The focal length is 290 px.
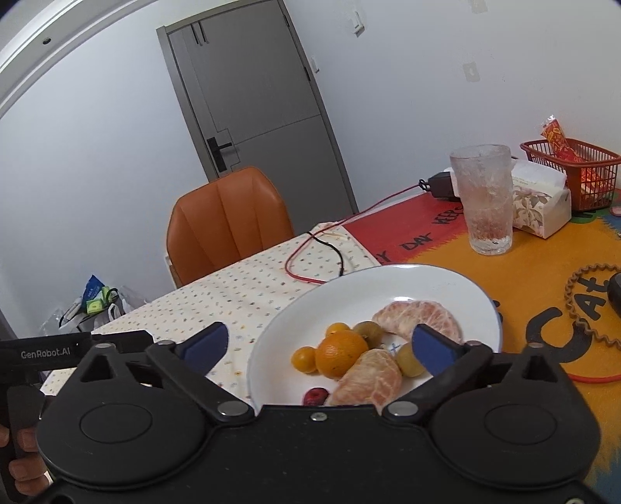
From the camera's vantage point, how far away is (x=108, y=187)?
5.215 ft

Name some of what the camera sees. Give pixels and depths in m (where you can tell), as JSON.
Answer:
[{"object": "tissue box", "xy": [539, 205], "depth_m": 0.287}, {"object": "red basket", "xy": [578, 166]}, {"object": "frosted glass", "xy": [484, 197]}, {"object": "bowl", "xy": [408, 279], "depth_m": 0.284}]

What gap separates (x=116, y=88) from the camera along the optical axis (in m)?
1.37

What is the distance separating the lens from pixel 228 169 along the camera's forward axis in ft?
5.89

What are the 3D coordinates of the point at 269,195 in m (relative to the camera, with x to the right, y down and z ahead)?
(-0.173, -0.208, 0.970)

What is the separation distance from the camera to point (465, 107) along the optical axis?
68.2 centimetres

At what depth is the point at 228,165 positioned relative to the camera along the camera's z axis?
5.863 feet

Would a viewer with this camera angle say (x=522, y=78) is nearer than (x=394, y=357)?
No

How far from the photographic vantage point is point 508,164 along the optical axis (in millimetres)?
268

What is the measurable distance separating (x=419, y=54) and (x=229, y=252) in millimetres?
987

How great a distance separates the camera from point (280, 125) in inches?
70.32

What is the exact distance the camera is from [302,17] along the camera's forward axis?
1.34 m

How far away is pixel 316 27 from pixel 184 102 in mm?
962

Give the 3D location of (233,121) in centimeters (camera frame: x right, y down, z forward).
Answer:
(-56.7, -87.7, 169.7)

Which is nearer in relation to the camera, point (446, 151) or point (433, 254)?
point (433, 254)

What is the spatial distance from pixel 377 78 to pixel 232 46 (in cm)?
116.1

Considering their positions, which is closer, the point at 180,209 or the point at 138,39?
the point at 180,209

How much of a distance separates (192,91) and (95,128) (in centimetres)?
76.8
